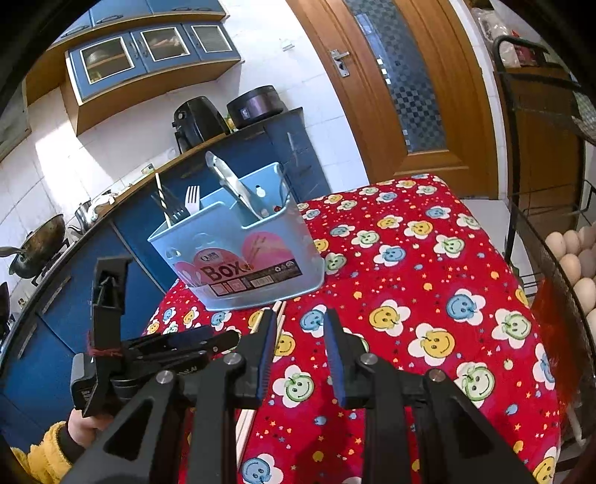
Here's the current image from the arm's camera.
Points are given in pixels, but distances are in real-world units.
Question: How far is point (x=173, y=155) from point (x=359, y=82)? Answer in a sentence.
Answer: I'd say 45.4 inches.

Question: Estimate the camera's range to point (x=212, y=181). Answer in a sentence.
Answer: The depth is 32.1 inches.

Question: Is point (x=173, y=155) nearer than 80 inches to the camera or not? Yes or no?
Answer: Yes

